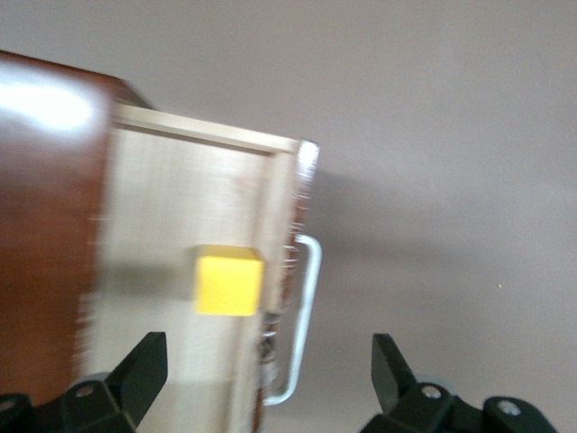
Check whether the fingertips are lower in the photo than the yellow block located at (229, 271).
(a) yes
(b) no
(a)
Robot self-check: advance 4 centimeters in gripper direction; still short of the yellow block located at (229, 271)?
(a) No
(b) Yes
(b)
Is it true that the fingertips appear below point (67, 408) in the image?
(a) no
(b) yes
(a)
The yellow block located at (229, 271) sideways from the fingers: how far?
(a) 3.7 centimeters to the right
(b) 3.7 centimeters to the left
(b)
